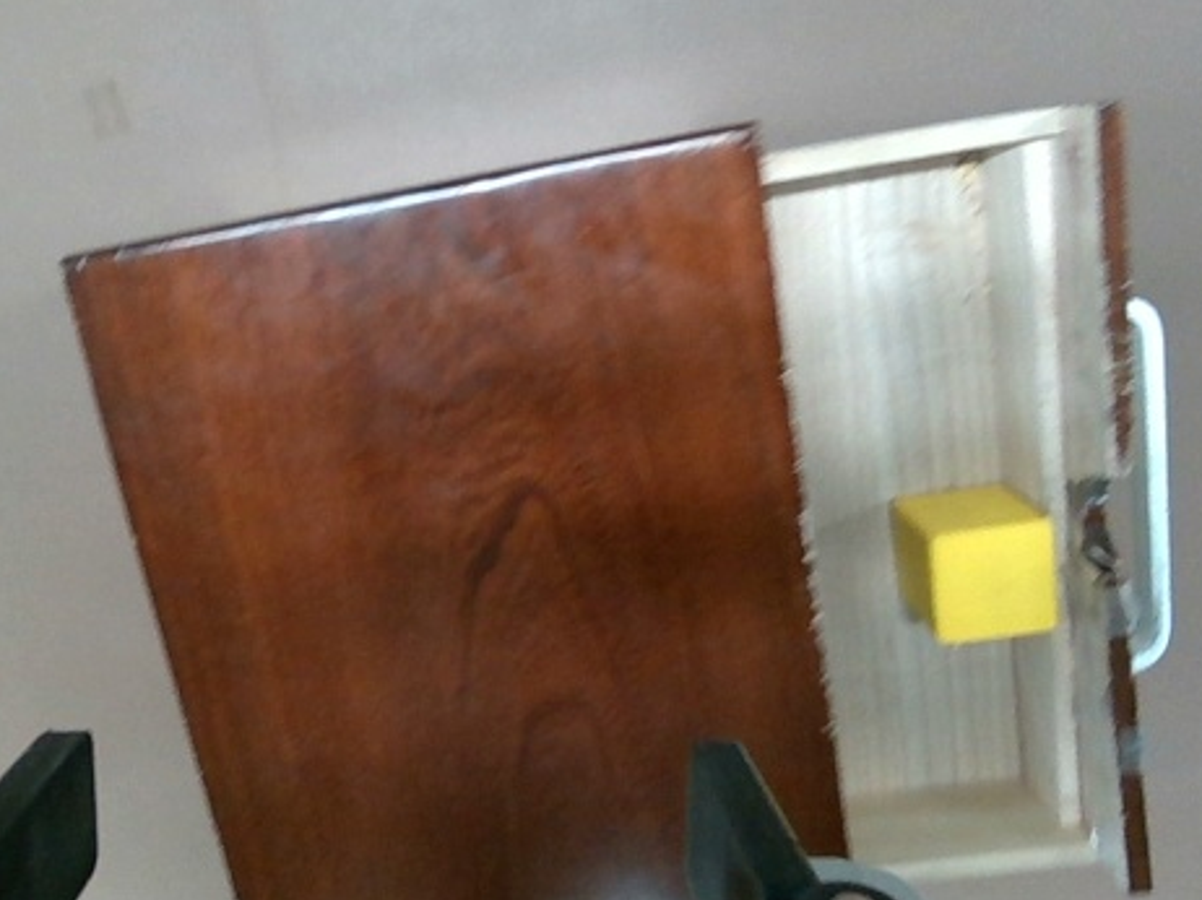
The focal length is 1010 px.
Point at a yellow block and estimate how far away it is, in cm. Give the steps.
Location: (974, 550)
Opposite edges: (898, 573), (1055, 555)
Size in pixels = sqrt((1055 - 898)^2 + (573 - 555)^2) = 158 px
Physical size ≈ 6.3 cm
Depth = focal length * physical size / size in pixels = 1010 * 6.3 / 158 = 40.3 cm
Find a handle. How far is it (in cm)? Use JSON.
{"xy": [1153, 643], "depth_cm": 43.6}
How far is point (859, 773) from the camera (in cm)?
48.7
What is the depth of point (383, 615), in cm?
39.4
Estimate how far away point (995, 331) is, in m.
0.432
